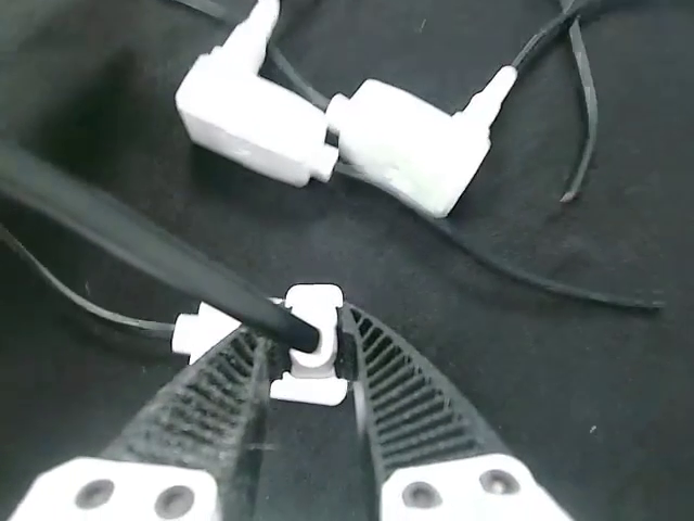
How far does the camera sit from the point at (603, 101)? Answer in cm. 20.0 centimetres
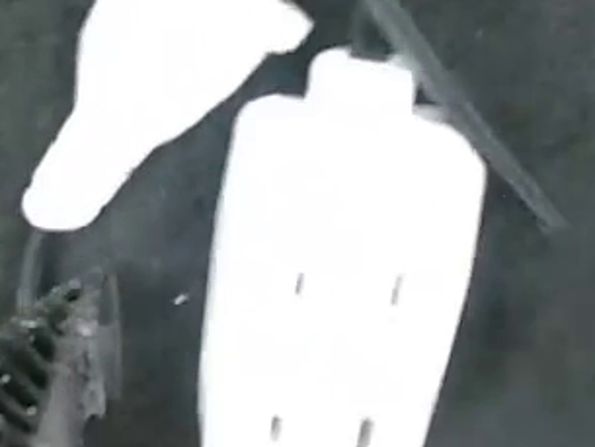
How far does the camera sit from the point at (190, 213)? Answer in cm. 12.4 centimetres
